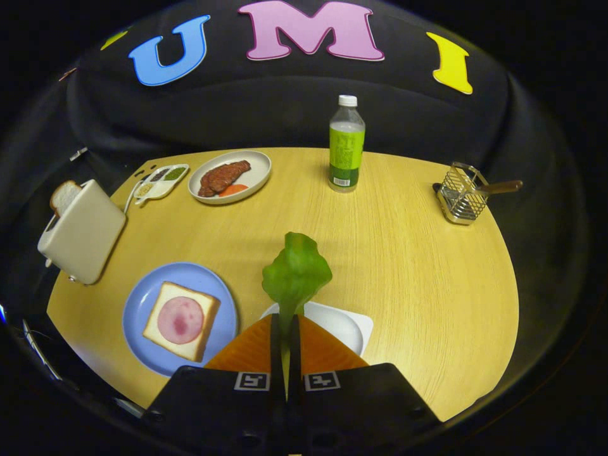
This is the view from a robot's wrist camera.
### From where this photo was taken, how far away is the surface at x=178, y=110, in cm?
49 centimeters

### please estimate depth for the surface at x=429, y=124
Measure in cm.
47 centimeters

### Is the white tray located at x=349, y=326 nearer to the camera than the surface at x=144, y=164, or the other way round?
the white tray located at x=349, y=326

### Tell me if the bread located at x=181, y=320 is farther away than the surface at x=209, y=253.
no

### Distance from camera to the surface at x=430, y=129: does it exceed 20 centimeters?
yes

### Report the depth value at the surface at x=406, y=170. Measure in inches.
19 inches

